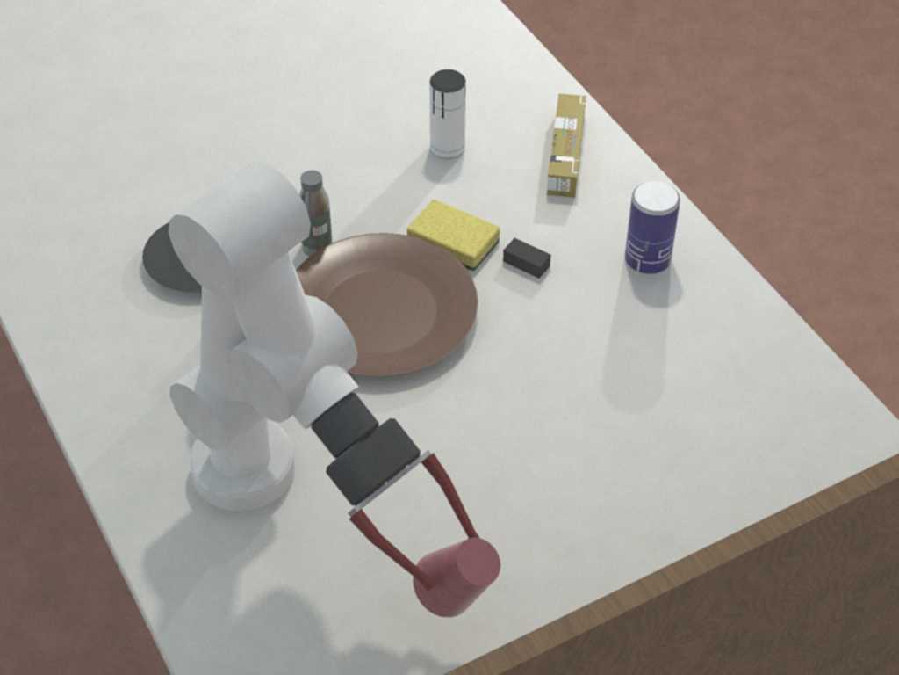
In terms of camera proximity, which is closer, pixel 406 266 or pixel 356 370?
pixel 356 370

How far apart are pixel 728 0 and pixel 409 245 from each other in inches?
78.51

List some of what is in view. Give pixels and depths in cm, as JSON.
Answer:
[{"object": "sponge", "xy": [456, 233], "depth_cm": 222.1}, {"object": "cup", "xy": [457, 576], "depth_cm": 167.2}]

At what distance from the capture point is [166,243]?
7.331ft

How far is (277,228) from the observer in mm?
1583

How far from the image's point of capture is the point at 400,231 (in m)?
2.265

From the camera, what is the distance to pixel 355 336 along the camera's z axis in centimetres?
212.5

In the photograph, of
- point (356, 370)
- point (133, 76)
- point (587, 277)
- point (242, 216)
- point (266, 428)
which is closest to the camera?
point (242, 216)

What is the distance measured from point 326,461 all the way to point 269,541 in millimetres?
136

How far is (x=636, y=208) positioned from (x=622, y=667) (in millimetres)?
950

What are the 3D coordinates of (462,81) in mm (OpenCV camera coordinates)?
(18, -370, 2281)

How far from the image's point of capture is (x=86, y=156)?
2371mm

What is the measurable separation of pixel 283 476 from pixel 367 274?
38.4 cm

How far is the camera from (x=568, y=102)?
7.858 feet

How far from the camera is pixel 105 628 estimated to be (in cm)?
272.0

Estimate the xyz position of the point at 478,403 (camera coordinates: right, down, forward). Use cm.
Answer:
(3.7, 8.6, 205.1)

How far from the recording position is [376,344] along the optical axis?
2.115 metres

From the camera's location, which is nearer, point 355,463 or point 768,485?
point 355,463
